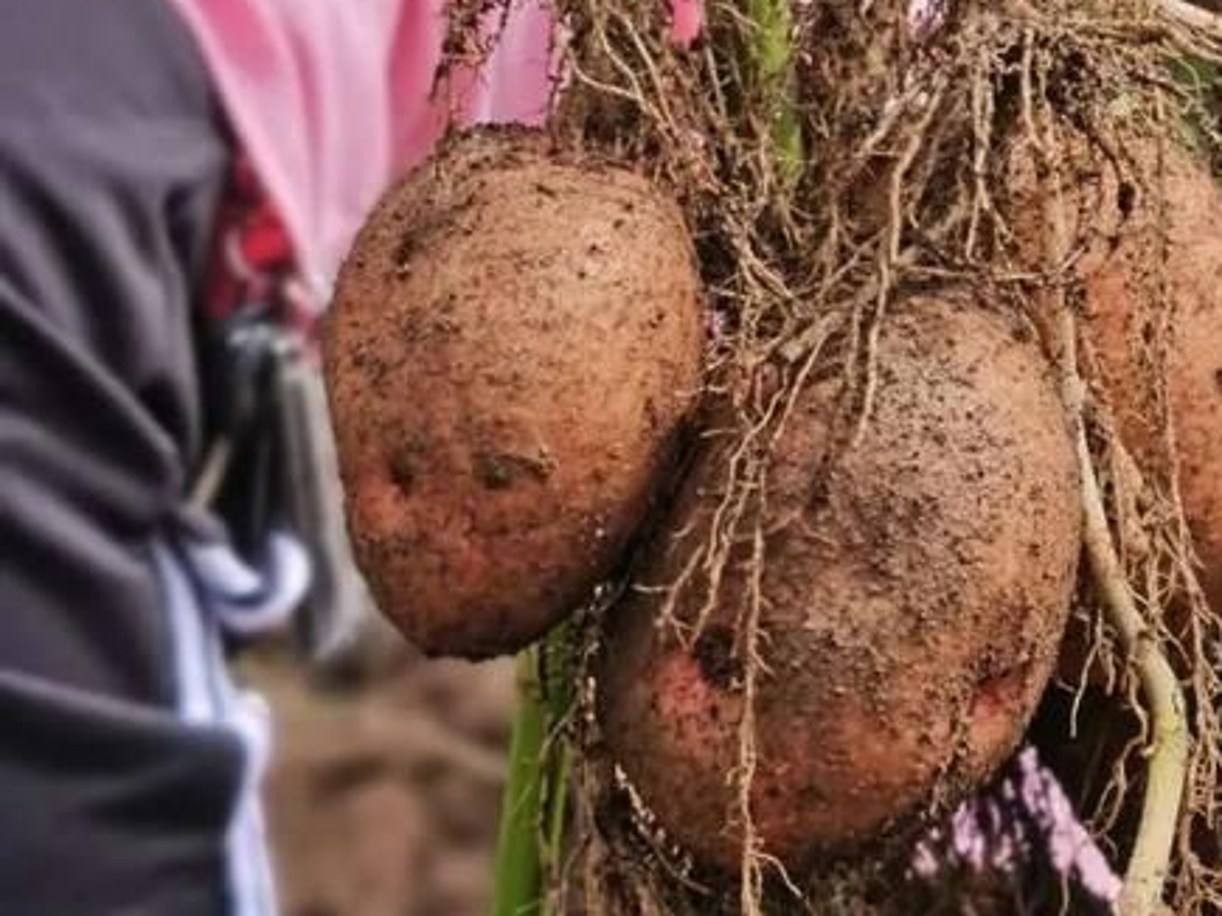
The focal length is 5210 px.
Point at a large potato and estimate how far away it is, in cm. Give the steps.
Position in the image: (852, 602)
Edge pixels: (684, 844), (1037, 349)
Span in the image = √((1037 - 684)² + (844 - 349)²) = 608 px
True span ≈ 8.8 cm
Distance = focal length · true span / span in the image = 5210 · 8.8 / 608 = 75.4 cm
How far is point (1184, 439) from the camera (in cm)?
77.6
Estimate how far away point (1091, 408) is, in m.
0.770
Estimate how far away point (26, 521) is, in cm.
85.1
